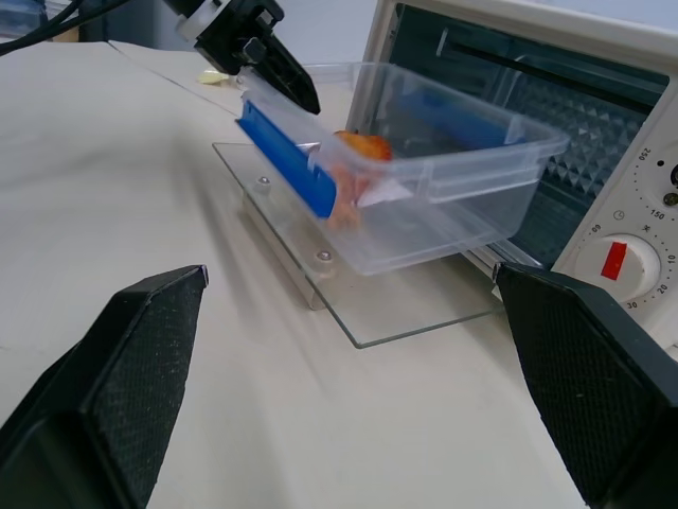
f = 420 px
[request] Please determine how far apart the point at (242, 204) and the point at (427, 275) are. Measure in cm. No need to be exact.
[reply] Approximately 16 cm.
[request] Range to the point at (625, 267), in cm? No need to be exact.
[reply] Approximately 22 cm.
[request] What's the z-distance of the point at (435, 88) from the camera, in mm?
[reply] Approximately 343 mm.
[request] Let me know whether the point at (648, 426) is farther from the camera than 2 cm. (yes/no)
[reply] Yes.
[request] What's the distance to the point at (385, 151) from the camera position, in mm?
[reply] Approximately 346 mm.
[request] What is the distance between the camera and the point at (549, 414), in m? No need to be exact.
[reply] Approximately 0.08 m.
